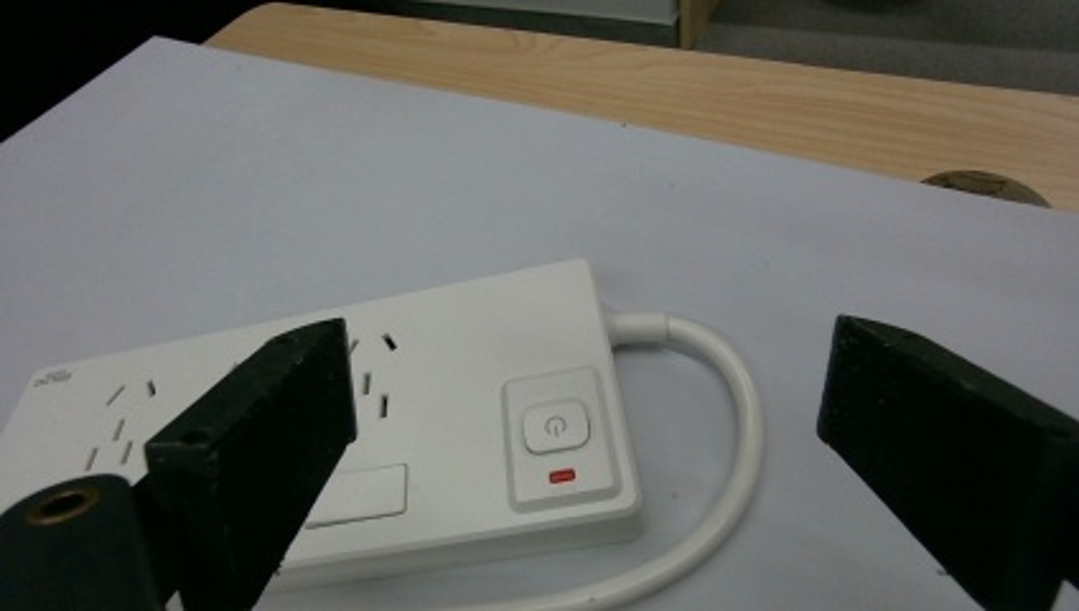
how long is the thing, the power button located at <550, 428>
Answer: approx. 19 millimeters
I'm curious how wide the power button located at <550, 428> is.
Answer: approx. 13 millimeters
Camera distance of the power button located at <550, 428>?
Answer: approx. 151 millimeters
